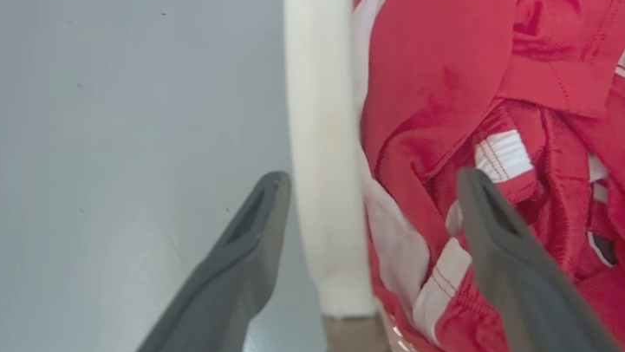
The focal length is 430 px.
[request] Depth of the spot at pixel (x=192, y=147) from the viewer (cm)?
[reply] Approximately 22.7 cm.
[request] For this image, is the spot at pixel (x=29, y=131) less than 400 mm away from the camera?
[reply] Yep.
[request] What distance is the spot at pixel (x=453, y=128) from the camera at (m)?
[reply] Approximately 0.166 m.
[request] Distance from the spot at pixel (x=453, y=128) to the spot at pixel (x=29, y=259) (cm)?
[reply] Approximately 19.8 cm.
